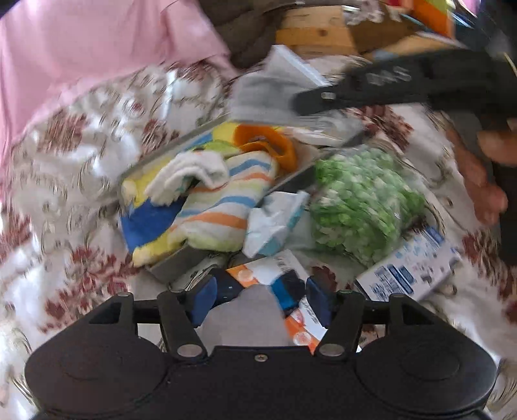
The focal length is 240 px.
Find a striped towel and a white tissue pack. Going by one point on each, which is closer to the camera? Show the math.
Striped towel: pixel (223, 206), depth: about 23.6 cm
White tissue pack: pixel (275, 219), depth: about 21.0 cm
Comparison: 21.0 < 23.6
Closer: white tissue pack
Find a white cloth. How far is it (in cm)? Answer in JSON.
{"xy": [191, 174], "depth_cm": 27.4}
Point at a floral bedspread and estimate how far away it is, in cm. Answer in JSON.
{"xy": [81, 154], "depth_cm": 38.4}
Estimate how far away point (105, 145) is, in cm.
41.0
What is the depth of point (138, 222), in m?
0.291
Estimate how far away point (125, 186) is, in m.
0.374
